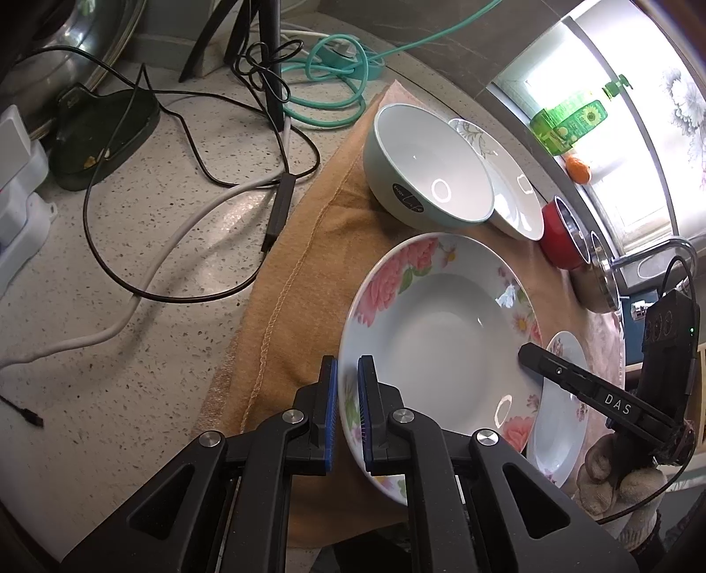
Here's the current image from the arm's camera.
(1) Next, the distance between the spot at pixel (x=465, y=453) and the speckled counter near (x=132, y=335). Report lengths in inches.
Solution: 7.8 inches
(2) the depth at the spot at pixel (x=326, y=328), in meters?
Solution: 0.164 meters
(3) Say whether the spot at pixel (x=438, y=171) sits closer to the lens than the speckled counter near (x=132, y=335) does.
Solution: No
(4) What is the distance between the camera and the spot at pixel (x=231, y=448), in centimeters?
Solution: 6.7 centimeters
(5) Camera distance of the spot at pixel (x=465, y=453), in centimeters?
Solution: 6.6 centimeters
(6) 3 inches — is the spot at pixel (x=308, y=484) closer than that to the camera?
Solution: No
